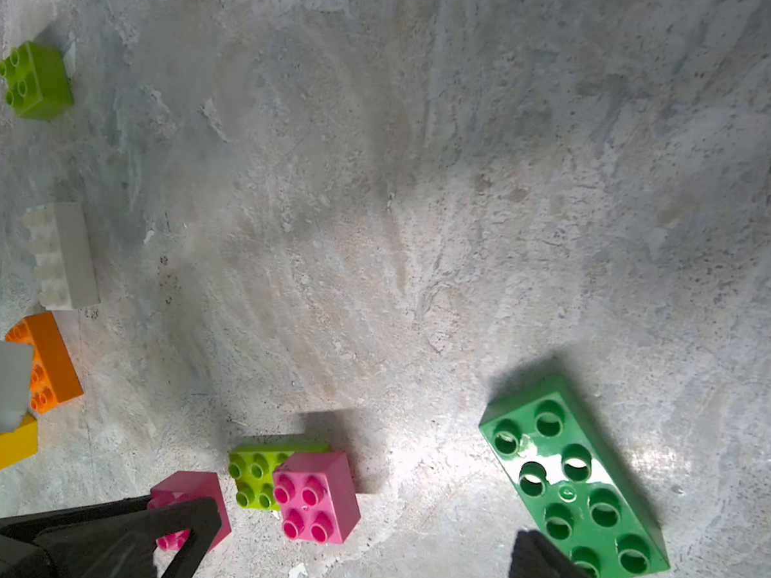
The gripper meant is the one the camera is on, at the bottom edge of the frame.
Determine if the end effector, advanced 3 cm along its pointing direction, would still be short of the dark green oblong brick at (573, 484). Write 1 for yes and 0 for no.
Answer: 1
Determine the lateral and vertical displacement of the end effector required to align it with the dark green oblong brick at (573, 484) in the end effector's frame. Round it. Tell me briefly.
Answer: Shift 8 cm right and 3 cm down.
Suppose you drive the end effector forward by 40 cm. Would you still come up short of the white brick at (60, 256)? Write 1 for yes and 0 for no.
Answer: 0
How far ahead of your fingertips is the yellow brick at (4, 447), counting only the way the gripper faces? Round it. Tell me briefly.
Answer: 20 cm.
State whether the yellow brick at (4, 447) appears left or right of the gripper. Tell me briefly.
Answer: I'd say left.
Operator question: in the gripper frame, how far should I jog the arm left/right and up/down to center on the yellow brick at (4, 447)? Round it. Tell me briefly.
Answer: The gripper should go 26 cm left and 16 cm down.
